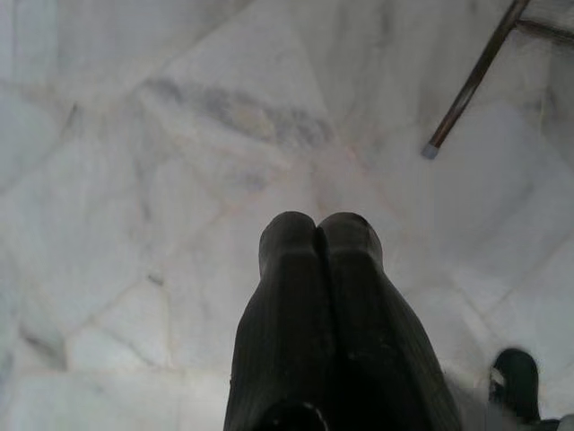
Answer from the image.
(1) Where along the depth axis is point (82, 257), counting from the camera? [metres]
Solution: Roughly 0.674 m.
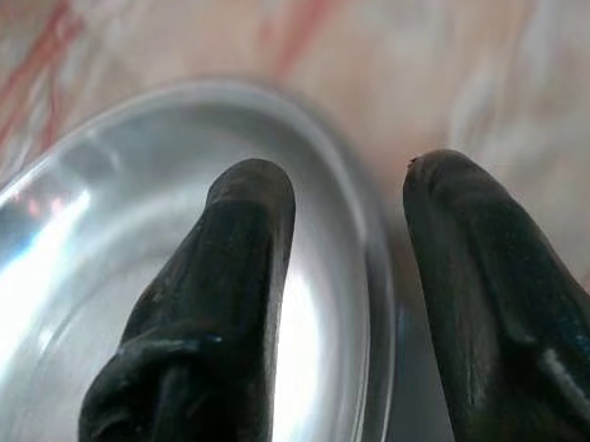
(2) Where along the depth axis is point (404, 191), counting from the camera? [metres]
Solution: Roughly 0.099 m.
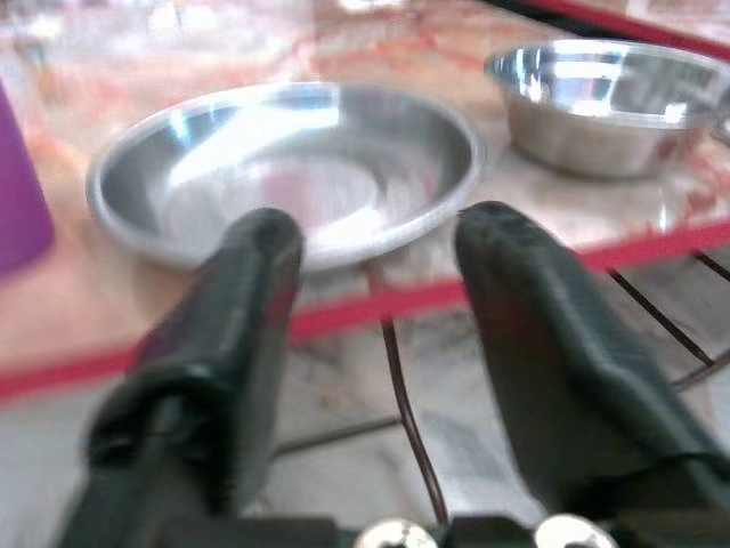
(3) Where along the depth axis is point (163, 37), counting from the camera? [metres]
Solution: Roughly 0.497 m.
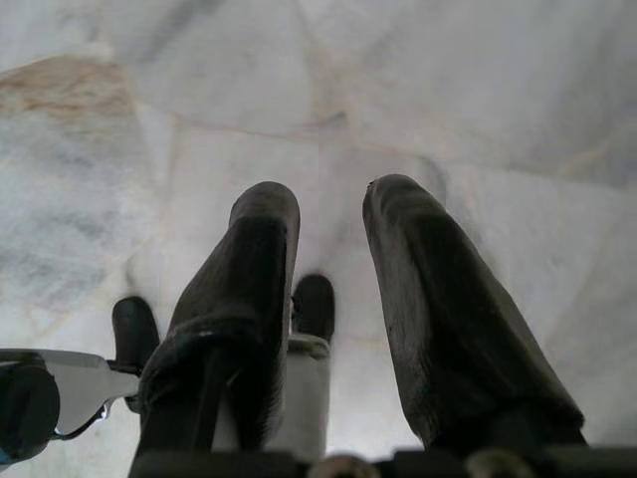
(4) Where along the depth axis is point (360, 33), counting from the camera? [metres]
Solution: Roughly 0.644 m.
